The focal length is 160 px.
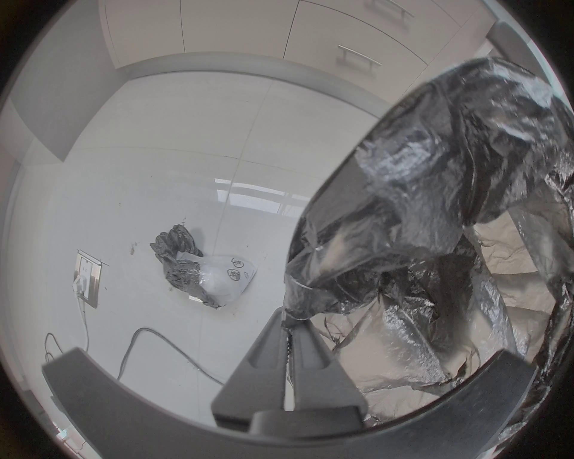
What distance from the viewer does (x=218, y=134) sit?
0.355 m

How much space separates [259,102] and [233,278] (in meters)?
0.529

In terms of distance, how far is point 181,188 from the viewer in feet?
0.989

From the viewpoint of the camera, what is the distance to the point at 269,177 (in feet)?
1.164

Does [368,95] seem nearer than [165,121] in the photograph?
No

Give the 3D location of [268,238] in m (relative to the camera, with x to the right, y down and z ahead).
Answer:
(-0.038, 0.019, 0.319)

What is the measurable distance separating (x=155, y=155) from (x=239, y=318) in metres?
0.443

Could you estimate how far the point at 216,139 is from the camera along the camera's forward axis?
351mm

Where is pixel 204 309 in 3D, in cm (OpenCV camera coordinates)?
(-15.8, 15.4, 25.6)

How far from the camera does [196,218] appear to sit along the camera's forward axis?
29.6 cm

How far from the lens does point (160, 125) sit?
324 millimetres

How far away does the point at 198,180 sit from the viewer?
31.5 cm

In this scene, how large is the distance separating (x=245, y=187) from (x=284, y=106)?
34.5cm

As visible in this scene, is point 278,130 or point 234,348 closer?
point 234,348

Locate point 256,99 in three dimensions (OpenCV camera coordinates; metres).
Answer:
(-0.101, -0.437, 0.419)

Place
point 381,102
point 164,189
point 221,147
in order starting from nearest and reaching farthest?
point 164,189, point 221,147, point 381,102

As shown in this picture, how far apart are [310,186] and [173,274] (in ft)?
1.098

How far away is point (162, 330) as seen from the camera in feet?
0.730

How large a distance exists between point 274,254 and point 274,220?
0.242 feet

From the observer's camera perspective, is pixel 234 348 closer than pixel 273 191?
Yes

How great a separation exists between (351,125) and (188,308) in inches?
28.86

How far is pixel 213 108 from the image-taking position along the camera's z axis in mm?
375

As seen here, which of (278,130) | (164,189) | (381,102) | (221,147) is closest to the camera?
(164,189)
